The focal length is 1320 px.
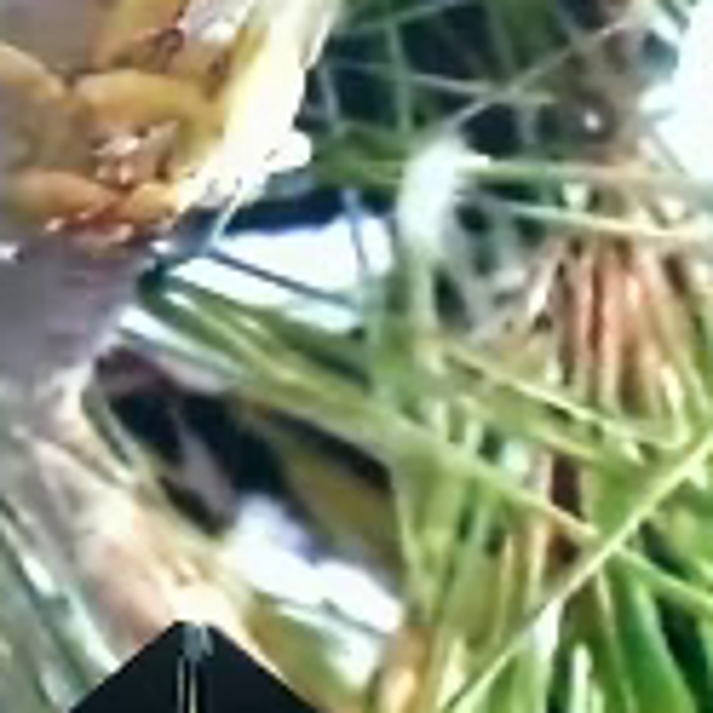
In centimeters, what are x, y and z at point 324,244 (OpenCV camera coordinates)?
(-1.0, -3.4, 40.7)

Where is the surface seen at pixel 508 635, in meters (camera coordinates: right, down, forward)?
(0.042, 0.077, 0.368)

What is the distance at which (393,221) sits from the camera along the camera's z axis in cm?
40.4

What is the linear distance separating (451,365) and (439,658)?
8.4 cm

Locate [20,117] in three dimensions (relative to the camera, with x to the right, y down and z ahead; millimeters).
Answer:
(-109, -78, 430)

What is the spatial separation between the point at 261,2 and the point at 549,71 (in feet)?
0.306

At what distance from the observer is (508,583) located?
0.372 meters

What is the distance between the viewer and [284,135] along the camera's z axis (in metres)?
0.417

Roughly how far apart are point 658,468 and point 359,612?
9.1 centimetres

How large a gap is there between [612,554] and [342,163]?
142 millimetres

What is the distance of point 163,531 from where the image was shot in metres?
0.400

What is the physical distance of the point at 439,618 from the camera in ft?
1.228

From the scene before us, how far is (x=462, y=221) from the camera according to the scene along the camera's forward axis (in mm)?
398

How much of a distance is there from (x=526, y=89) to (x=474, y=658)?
16.5 centimetres

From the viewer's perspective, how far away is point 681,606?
36.0cm

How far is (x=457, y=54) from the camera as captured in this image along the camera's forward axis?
0.410 m

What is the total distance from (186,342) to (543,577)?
0.130 meters

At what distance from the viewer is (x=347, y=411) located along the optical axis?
1.293 ft
